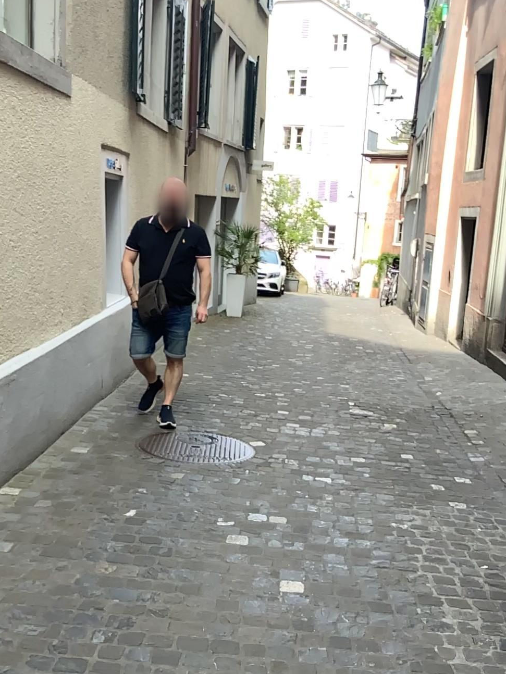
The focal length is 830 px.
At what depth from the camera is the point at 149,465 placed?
4579 mm

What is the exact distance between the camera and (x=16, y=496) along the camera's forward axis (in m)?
3.86

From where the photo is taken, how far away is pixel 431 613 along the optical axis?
3.06m

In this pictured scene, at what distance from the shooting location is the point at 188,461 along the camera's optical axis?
186 inches

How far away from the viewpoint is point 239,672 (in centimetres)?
255

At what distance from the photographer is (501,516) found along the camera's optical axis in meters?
4.21

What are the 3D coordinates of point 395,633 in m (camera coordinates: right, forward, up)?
(0.51, 2.89, -1.05)

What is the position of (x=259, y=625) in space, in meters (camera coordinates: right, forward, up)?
(0.02, 2.86, -1.01)

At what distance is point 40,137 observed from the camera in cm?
456

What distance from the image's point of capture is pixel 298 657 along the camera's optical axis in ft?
8.78

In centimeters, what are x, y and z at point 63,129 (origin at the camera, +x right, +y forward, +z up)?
(-112, 507, 123)

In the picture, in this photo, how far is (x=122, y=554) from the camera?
3357 mm
